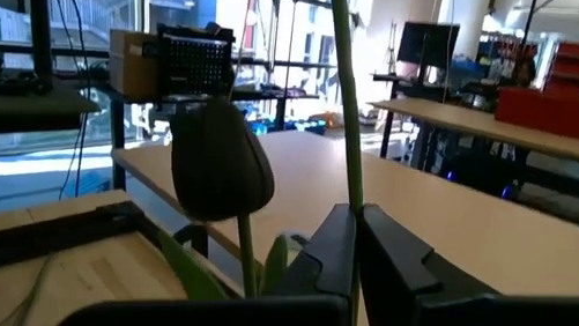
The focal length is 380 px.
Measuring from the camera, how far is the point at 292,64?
4.579 m

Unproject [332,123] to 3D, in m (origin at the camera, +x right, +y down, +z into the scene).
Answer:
(0.547, -0.502, 4.679)

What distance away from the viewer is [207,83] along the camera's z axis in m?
2.437

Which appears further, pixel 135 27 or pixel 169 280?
pixel 135 27

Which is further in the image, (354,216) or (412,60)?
(412,60)

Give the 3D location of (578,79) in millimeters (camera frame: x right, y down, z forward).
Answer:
(3331, -968, 3979)

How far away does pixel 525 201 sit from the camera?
2.798m

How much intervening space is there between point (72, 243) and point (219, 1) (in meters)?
3.748

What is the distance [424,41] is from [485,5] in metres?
2.622

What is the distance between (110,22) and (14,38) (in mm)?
705

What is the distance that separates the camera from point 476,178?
2774 millimetres

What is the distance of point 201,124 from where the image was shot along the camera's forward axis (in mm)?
137

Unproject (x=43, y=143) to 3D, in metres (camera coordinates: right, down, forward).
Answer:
(-1.938, -0.154, 3.136)

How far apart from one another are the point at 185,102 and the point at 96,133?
1069 mm

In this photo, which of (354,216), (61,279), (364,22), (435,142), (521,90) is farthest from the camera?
(364,22)

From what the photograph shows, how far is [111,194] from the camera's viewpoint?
2.553 feet

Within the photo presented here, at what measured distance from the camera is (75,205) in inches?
28.39

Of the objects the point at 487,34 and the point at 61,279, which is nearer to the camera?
the point at 61,279

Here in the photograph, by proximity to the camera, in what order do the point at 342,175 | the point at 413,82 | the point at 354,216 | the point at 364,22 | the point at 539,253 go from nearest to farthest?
the point at 354,216
the point at 539,253
the point at 342,175
the point at 413,82
the point at 364,22

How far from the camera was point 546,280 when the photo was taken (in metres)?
0.628

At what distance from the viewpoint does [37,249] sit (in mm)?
588

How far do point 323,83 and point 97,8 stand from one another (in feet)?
8.788

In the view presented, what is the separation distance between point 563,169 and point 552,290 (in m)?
2.685
